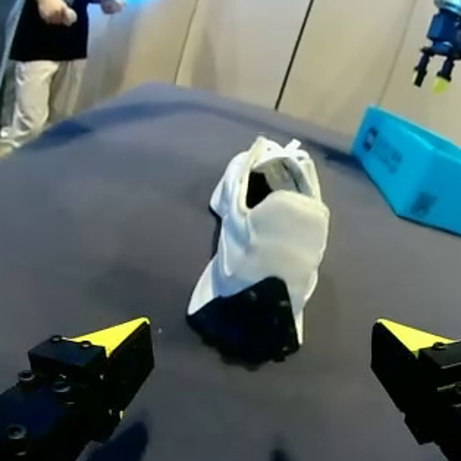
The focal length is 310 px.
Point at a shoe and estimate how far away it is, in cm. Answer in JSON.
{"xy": [254, 288], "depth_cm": 17.9}
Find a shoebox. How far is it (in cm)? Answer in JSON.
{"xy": [435, 185], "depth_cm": 49.6}
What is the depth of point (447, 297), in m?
0.351
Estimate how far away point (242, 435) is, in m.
0.156
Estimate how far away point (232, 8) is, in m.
1.576
